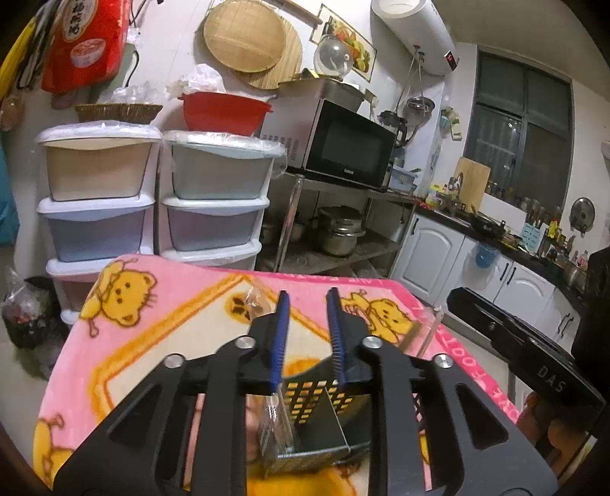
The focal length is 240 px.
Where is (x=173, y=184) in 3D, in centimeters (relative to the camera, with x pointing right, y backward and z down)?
(-34.7, -54.0, -15.4)

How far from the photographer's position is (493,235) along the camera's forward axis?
1184mm

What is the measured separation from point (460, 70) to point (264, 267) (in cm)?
253.7

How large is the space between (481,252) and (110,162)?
180.8 cm

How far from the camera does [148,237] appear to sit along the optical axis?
56.3cm

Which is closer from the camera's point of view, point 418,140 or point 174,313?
point 174,313

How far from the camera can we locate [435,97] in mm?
1518

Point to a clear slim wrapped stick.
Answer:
[431,332]

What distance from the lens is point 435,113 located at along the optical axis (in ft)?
5.122

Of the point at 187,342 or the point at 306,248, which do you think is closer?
the point at 187,342

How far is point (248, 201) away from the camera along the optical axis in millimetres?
679

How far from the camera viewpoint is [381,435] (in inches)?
1.62

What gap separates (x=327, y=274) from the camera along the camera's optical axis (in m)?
1.180

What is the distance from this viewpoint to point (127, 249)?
509 mm

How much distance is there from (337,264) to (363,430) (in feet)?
3.015

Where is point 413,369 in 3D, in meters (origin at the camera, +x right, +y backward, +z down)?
(0.037, -0.065, 0.042)

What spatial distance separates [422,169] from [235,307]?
1896mm

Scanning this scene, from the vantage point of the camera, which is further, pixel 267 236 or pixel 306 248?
pixel 306 248
